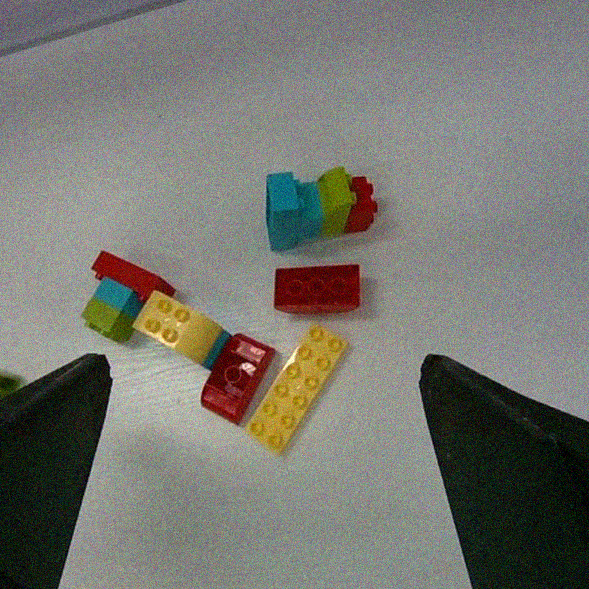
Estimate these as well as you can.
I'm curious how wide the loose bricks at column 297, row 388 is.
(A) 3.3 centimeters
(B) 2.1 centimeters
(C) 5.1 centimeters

A

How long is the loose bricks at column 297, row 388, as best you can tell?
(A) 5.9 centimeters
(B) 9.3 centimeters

B

